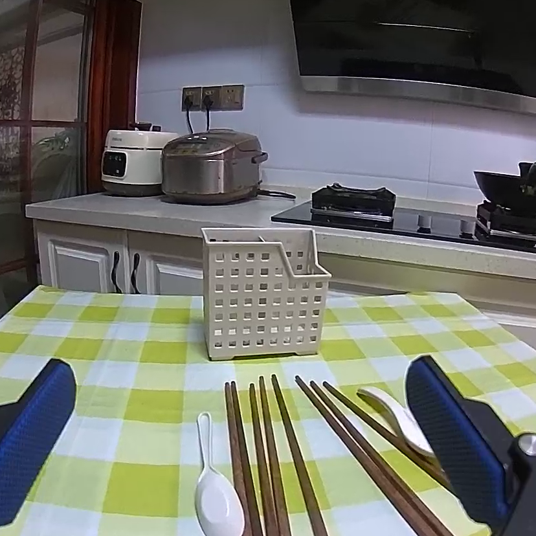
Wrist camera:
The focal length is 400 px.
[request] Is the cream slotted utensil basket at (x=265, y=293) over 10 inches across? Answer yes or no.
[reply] no
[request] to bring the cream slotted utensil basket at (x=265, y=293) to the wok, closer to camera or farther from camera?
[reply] farther
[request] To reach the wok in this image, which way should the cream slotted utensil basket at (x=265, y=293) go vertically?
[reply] up
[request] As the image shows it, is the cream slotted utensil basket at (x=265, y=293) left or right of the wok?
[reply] left
